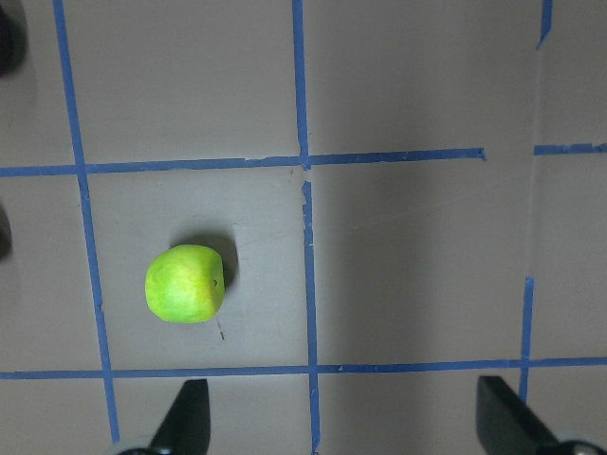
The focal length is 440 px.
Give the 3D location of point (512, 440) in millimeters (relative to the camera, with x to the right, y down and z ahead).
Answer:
(56, 57, 119)

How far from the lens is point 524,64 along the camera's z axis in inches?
17.15

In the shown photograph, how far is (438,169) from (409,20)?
0.15 m

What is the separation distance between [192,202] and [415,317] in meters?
0.28

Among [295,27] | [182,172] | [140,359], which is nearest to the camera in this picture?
[295,27]

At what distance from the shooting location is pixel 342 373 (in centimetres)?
50.5

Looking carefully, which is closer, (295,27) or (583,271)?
(295,27)

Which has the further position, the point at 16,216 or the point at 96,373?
the point at 96,373

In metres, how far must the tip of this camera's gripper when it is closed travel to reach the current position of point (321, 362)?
0.36

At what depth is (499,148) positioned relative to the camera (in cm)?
45.2

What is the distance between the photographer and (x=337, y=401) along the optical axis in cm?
51.2

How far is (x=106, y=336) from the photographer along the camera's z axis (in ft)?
1.65

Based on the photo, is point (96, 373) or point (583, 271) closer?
point (583, 271)

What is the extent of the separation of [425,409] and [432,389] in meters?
0.03

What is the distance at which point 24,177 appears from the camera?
1.537ft

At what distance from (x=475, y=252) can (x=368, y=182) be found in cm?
13.9

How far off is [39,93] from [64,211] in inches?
4.89

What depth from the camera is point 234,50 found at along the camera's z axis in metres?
0.44

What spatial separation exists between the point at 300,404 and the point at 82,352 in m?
0.26

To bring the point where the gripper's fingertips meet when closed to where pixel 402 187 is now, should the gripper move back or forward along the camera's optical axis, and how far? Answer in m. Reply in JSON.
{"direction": "forward", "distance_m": 0.302}

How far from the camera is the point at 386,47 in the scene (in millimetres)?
436

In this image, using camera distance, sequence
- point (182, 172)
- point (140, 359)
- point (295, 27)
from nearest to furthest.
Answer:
point (295, 27), point (182, 172), point (140, 359)

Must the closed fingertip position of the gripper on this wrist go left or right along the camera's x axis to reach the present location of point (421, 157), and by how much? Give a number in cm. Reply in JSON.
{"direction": "right", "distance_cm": 10.7}

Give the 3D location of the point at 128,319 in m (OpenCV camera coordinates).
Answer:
(-0.201, 0.103, 0.499)

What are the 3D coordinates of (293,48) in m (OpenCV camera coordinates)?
(-0.012, -0.180, 0.438)

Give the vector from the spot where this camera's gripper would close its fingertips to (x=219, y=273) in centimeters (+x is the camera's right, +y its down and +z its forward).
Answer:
(-10.1, -1.2, 29.0)

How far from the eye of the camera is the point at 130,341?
0.50 meters
